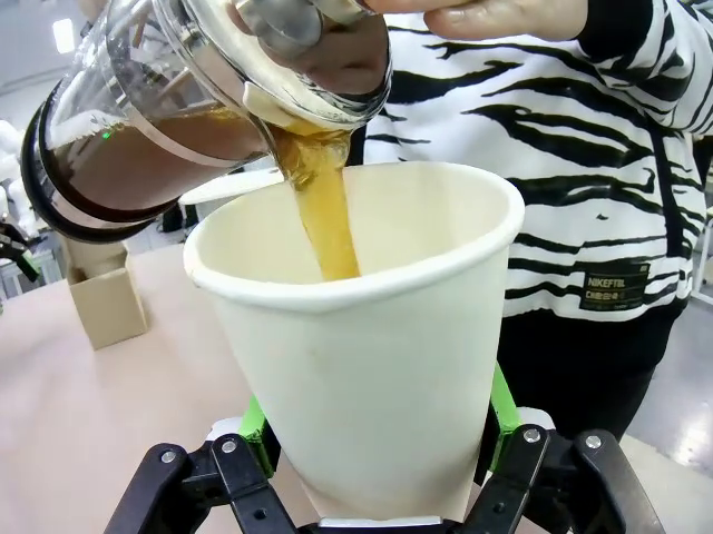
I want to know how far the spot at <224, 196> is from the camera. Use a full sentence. From the viewpoint of this photo, the spot at <224, 196> is 58.9 in away.
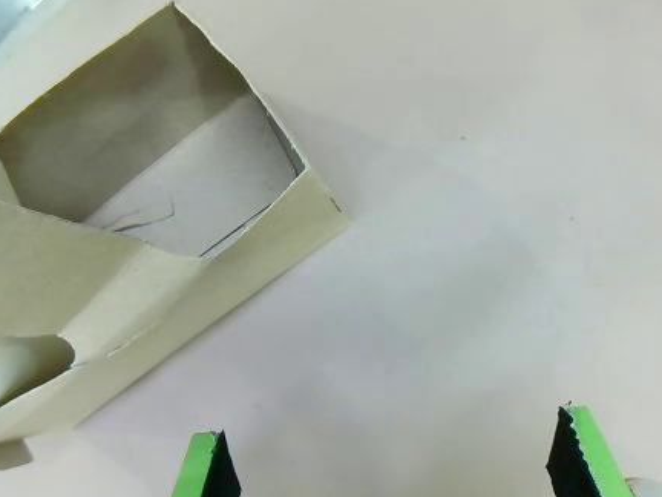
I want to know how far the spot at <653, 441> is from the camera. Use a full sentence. From the viewpoint of this photo, the spot at <653, 441> is 8.1 in away.
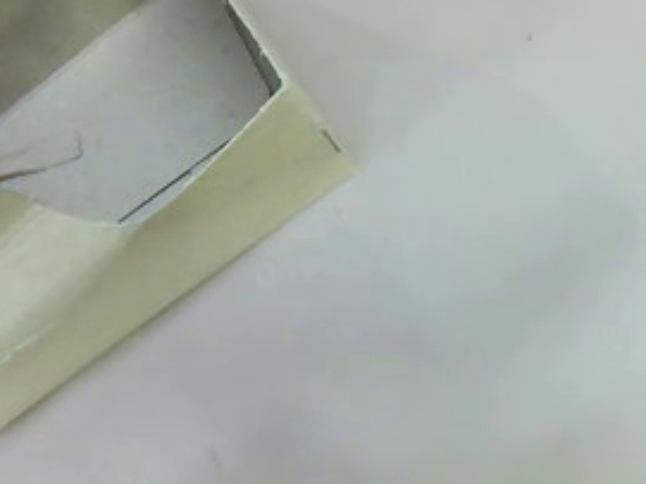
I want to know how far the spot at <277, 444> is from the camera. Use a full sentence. From the viewpoint of this photo, the spot at <277, 444> is 9.5 in away.
